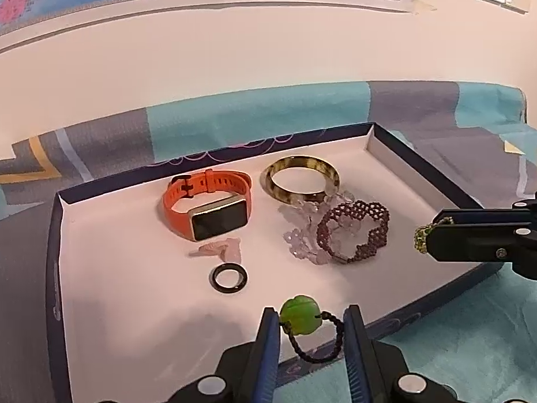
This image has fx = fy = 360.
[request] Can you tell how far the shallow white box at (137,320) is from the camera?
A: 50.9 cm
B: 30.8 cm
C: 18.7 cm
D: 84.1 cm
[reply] C
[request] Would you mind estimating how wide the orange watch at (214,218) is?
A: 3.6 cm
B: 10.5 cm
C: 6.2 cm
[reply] C
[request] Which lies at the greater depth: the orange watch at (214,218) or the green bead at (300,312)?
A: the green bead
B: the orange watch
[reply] B
